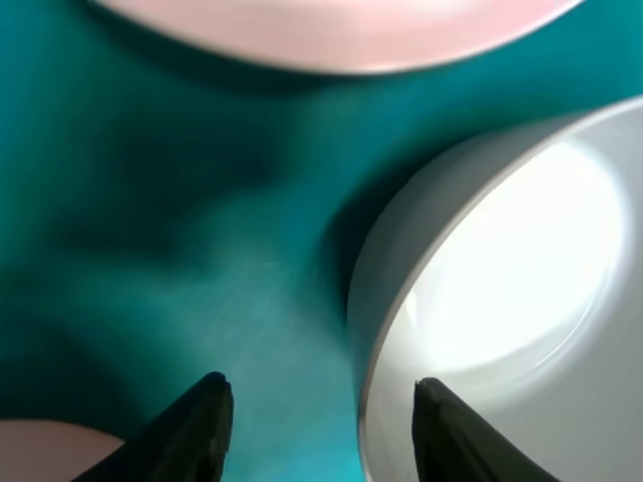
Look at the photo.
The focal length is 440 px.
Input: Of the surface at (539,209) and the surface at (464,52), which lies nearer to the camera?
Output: It looks like the surface at (464,52) is nearer.
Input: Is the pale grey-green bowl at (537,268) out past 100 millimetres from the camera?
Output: Yes.
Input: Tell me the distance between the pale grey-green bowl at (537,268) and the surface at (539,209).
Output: Looks like 20 millimetres.
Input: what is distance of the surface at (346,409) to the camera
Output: The depth is 142 millimetres.
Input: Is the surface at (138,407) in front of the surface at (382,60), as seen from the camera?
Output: No.
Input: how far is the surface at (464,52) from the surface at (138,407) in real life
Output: ~125 millimetres
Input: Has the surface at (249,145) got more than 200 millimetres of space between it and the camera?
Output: No.
